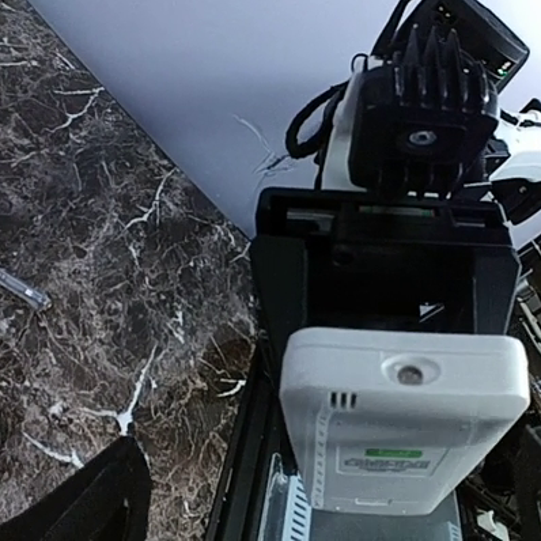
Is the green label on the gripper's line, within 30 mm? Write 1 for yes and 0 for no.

1

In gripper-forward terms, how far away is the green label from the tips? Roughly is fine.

That'd be 14 mm.

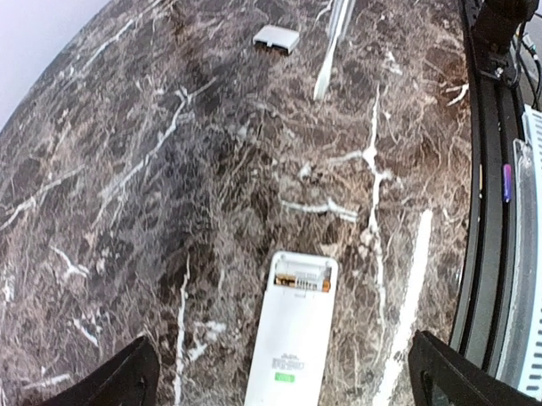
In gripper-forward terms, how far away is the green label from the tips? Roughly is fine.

That'd be 65 mm.

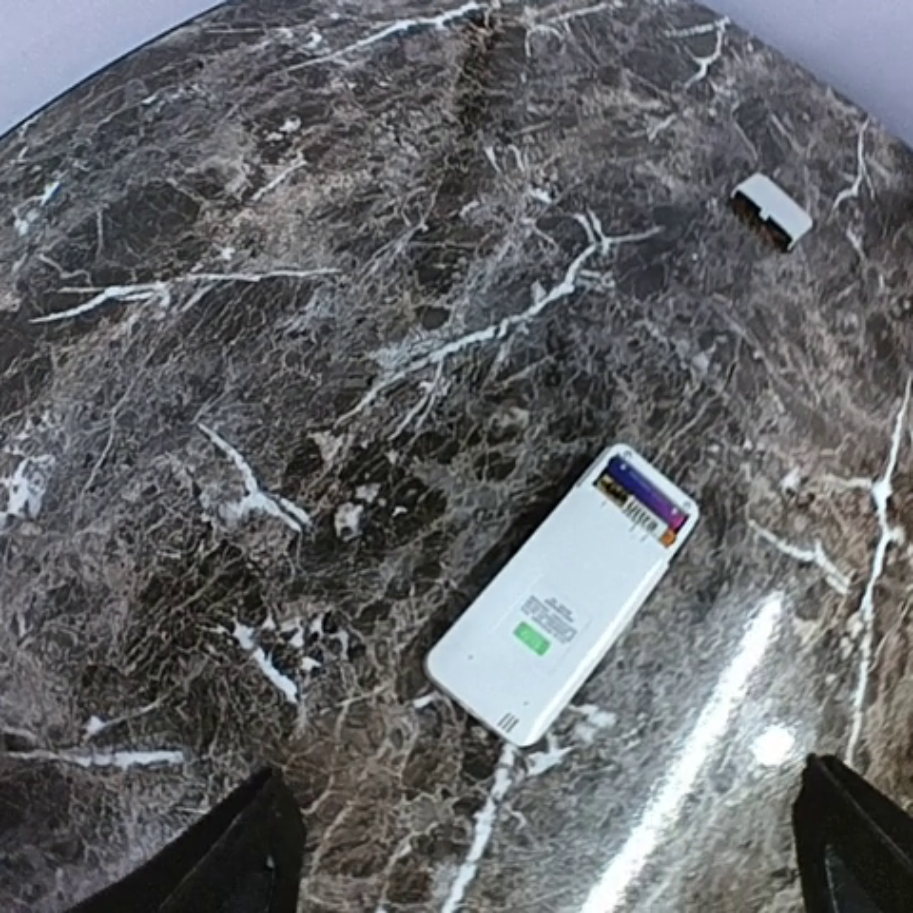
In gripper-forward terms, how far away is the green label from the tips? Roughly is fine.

That'd be 140 mm.

